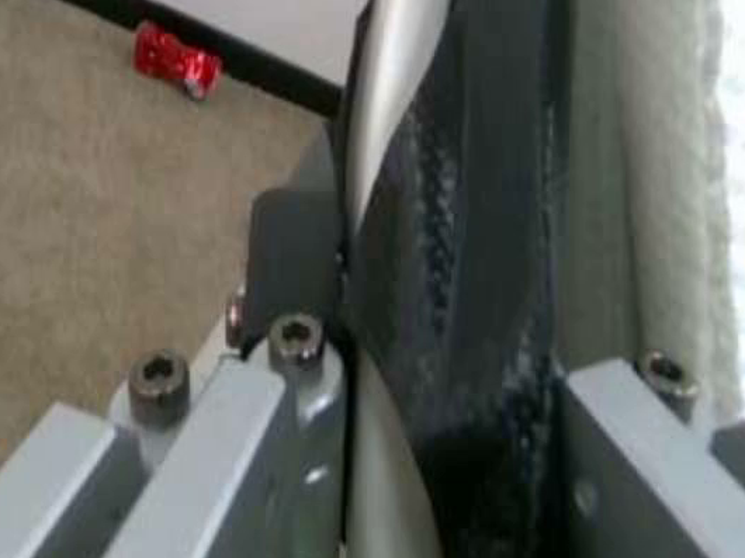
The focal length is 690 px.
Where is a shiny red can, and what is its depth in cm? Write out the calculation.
Position in the image: (179, 59)
Edge pixels: (135, 42), (215, 82)
Apparent span = √((215 − 135)² + (82 − 42)²) = 89 px
Actual span ≈ 13.0 cm
Depth = focal length × actual span / apparent span = 690 × 13.0 / 89 = 100.8 cm
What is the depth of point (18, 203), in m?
0.834
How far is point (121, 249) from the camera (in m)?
0.859
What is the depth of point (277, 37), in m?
1.144
